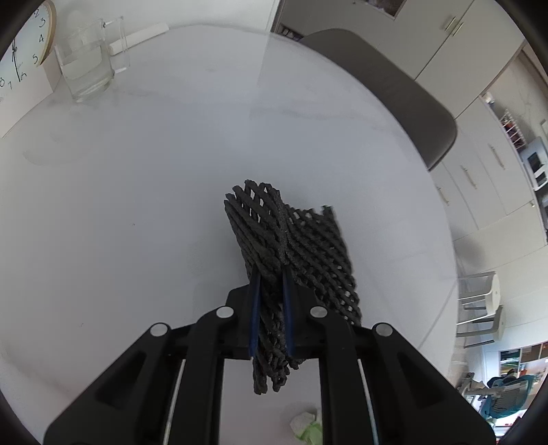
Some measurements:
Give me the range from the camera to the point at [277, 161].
21.9 centimetres

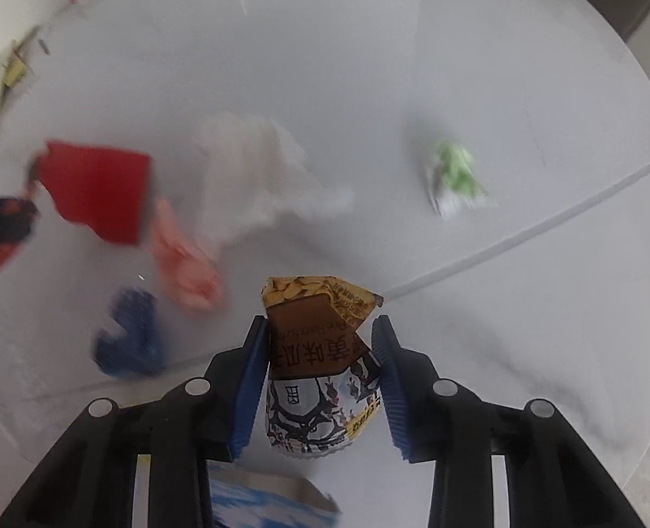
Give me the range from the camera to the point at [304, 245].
17.8 centimetres

